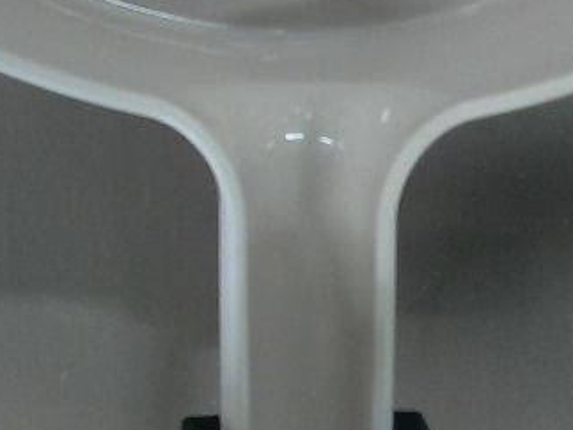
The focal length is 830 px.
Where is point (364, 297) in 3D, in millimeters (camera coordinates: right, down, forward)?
(14, 15, 149)

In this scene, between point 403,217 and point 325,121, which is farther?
point 403,217

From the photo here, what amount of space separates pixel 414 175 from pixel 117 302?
0.082m

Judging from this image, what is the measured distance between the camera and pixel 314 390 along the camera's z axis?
0.158 m

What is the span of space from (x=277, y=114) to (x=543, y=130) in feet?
0.276

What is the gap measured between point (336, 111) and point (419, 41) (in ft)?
0.154

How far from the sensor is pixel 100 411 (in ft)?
0.715

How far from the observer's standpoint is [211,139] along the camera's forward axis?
0.147 metres

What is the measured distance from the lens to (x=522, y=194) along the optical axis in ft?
0.697

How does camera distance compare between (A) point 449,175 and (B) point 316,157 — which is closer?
(B) point 316,157

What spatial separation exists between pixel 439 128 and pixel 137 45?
0.236ft

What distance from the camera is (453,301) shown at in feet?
0.714

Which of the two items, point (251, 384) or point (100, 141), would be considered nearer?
point (251, 384)

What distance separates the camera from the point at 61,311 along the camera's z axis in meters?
0.211

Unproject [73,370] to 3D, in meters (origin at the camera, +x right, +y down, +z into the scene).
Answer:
(-0.056, 0.041, 0.215)

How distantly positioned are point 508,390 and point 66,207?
0.413 feet

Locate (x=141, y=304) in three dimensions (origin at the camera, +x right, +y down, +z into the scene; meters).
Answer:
(-0.038, 0.023, 0.212)

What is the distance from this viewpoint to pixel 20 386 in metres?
0.215

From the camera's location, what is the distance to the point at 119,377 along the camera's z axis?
0.216 meters

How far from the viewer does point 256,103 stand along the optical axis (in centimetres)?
15.5

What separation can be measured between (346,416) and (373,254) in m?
0.032
